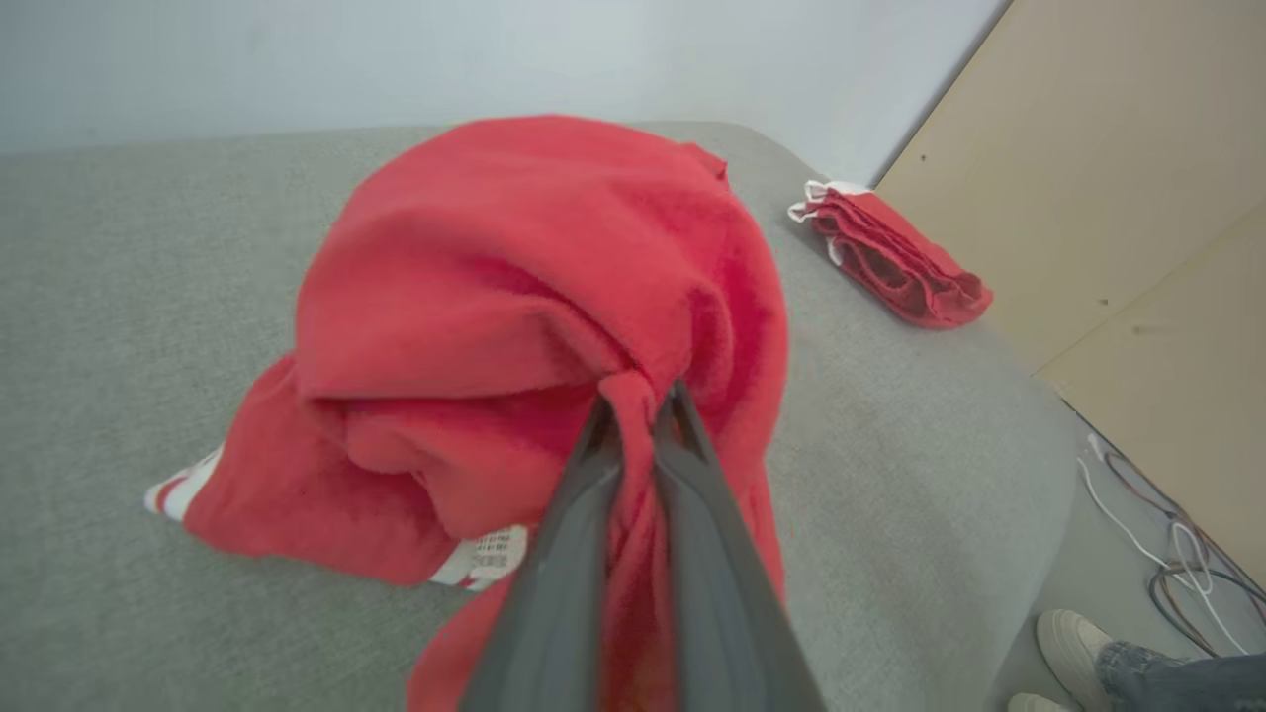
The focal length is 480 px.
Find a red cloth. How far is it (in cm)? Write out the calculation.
Pixel: (907, 270)
Opposite edges: (820, 201), (969, 321)
Size in the image = √((969 − 820)² + (321 − 201)²) = 191 px
Real size ≈ 14.2 cm
Distance = focal length × real size ÷ size in the image = 480 × 14.2 ÷ 191 = 35.7 cm
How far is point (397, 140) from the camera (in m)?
0.319
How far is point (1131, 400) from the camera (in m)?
0.915
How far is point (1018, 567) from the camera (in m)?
0.282
